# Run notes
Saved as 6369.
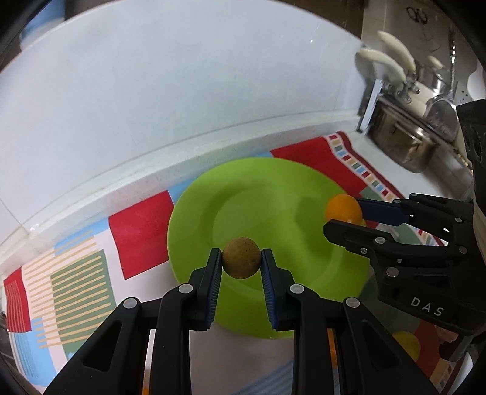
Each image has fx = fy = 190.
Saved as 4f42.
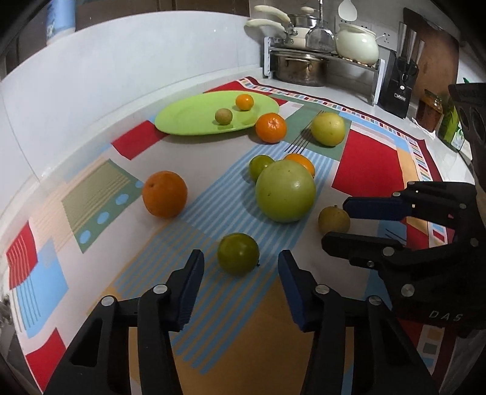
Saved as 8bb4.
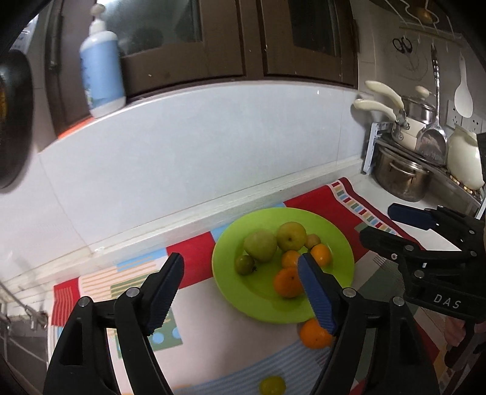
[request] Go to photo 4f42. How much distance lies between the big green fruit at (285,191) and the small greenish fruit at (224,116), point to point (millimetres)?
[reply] approx 188 mm
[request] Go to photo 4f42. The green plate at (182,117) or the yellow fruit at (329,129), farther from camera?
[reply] It would be the green plate.
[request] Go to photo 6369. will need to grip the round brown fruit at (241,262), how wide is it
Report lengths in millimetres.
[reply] The round brown fruit at (241,262): about 24 mm.
